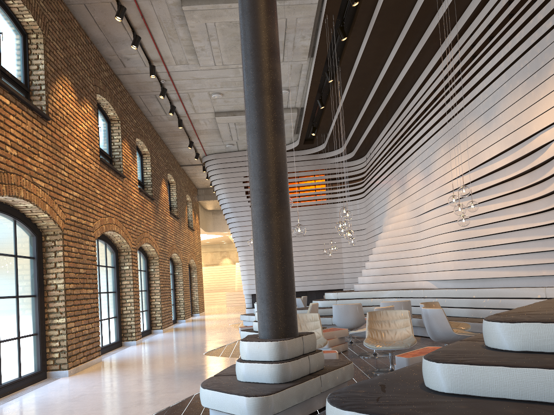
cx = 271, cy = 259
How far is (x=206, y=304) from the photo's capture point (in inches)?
1397

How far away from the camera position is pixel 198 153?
16.9 metres

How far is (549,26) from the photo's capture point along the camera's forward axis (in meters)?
5.52

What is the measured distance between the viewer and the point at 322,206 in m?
16.9

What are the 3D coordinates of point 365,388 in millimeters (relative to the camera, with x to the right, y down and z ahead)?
(559, 772, 2836)

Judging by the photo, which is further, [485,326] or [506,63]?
[506,63]

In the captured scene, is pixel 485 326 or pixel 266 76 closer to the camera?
pixel 485 326

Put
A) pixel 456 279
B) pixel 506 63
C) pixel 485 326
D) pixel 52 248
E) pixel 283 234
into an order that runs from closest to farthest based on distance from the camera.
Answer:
1. pixel 485 326
2. pixel 283 234
3. pixel 506 63
4. pixel 52 248
5. pixel 456 279

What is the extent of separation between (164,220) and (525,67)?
1133 cm

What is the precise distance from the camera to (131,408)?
500 cm

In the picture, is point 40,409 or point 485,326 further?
point 40,409

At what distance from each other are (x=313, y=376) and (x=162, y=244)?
11029 millimetres

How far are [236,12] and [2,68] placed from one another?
13.1ft

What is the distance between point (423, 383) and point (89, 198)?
7363 mm

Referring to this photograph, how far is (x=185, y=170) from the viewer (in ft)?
64.7

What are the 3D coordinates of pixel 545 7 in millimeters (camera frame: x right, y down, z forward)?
(3203, -2945, 5573)

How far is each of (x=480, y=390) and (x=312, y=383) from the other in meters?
1.98

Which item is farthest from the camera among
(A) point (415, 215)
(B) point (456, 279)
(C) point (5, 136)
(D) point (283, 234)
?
(A) point (415, 215)

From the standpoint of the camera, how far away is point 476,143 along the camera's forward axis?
297 inches

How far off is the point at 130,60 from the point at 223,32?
2360 mm

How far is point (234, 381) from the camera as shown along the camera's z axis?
432cm

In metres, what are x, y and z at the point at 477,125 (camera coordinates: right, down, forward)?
(3.23, -2.10, 7.46)

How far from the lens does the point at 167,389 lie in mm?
5851
